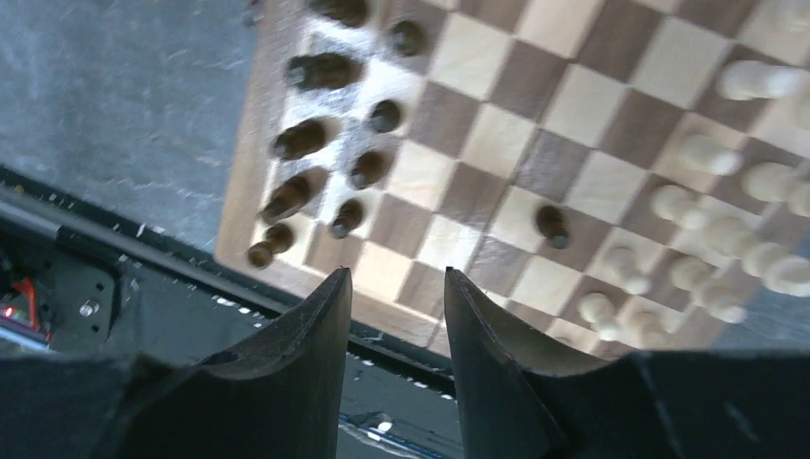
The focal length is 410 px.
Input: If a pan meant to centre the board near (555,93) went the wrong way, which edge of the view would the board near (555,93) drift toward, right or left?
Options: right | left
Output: right
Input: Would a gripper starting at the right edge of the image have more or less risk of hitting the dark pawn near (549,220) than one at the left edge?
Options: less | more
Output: more
